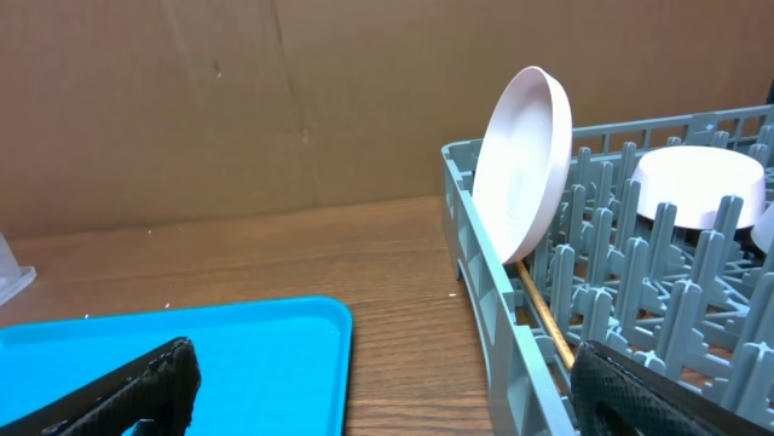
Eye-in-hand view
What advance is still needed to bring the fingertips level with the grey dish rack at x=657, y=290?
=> Approximately 20.5 centimetres.
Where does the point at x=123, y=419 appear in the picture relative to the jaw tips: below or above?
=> The point at x=123, y=419 appears below the jaw tips in the picture.
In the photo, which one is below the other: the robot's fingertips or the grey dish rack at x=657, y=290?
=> In the photo, the robot's fingertips are below the grey dish rack at x=657, y=290.
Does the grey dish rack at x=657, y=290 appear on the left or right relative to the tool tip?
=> I'm going with right.
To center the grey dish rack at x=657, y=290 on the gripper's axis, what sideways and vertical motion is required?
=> Move 23.1 centimetres to the right and 12.3 centimetres down.
